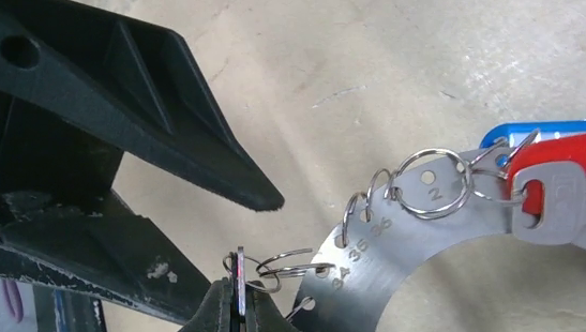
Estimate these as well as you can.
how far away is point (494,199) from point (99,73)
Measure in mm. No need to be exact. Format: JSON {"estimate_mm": 125}
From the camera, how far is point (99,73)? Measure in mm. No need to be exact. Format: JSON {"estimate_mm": 142}
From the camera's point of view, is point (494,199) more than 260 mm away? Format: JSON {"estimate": false}
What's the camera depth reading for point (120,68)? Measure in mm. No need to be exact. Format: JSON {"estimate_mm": 146}
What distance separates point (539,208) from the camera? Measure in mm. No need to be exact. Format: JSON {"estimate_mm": 137}
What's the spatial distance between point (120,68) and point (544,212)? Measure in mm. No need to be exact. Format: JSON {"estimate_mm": 133}
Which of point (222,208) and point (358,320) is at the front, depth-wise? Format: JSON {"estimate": "point (358,320)"}
